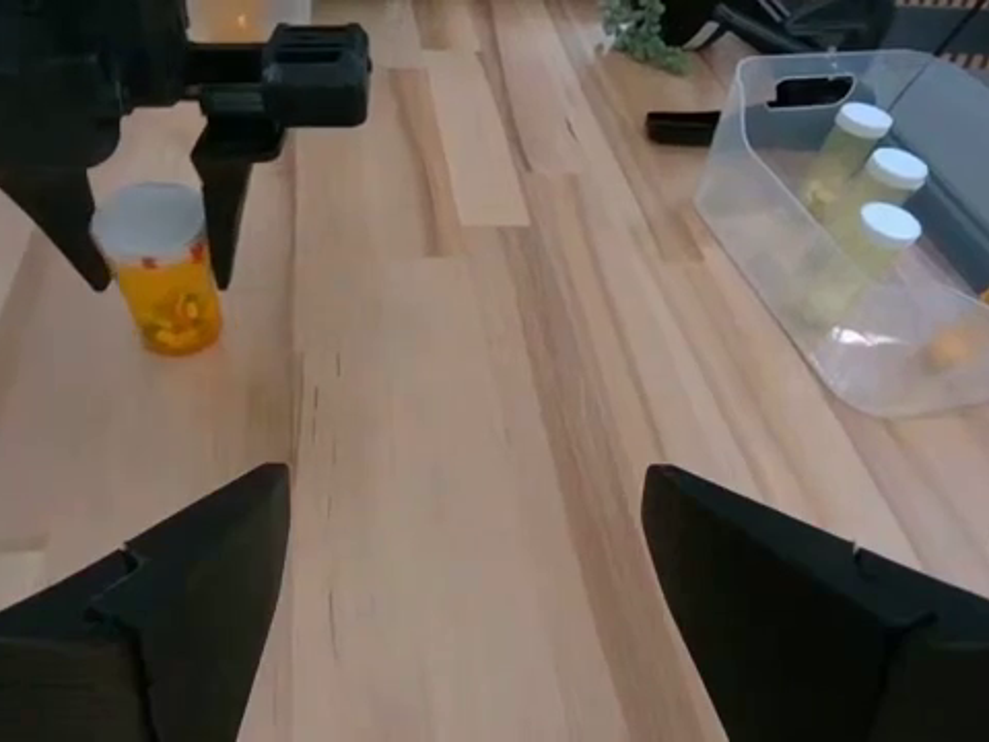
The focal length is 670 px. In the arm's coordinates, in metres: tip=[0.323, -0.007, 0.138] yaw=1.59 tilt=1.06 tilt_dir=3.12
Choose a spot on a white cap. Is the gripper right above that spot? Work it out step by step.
White cap: at (149, 223)
Going straight down, the gripper lands at: (413, 719)
Error right in the picture ~ -0.111 m
Error up in the picture ~ 0.159 m
Picture right, in the arm's axes = (cos(yaw), sin(yaw)) = (cos(1.59), sin(1.59)) = (-0.019, 1.000)
Picture up, in the arm's axes = (-sin(yaw), cos(yaw)) = (-1.000, -0.019)
Move = error right * picture right + error up * picture up = -0.111 * (-0.019, 1.000) + 0.159 * (-1.000, -0.019) = (-0.157, -0.114) m
Goal = tip + move = (0.323, -0.007) + (-0.157, -0.114) = (0.166, -0.121) m
Length of the move = sqrt((-0.157)**2 + (-0.114)**2) = 0.194 m
Lined up (within 0.02 m)? 0.194 >= 0.02, so no
